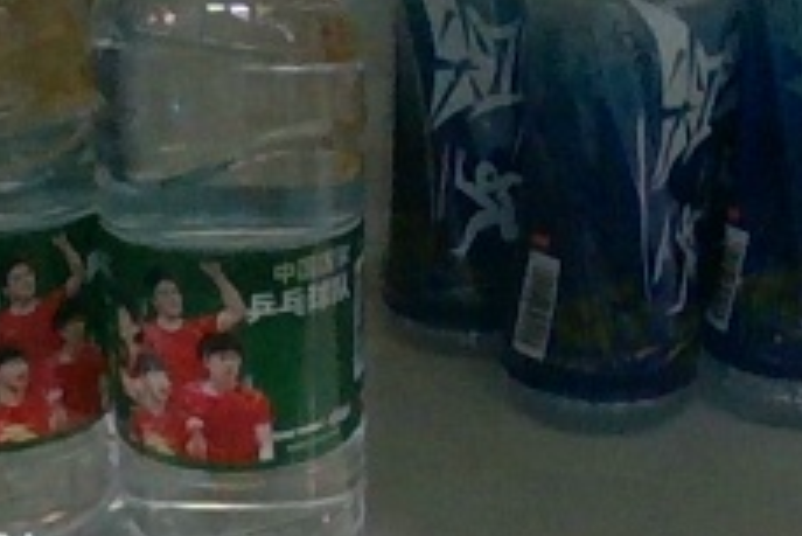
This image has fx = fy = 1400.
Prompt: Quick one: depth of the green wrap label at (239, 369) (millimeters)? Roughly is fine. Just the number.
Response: 315

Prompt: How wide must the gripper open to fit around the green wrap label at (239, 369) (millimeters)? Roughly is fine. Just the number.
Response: 57

